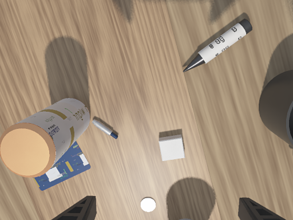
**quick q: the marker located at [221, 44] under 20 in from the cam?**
yes

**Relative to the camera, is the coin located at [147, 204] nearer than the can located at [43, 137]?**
no

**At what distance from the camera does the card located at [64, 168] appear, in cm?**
~39.1 cm

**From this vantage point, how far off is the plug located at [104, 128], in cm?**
~36.6 cm

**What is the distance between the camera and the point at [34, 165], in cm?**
~24.6 cm

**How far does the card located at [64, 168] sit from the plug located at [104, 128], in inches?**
~3.5 in

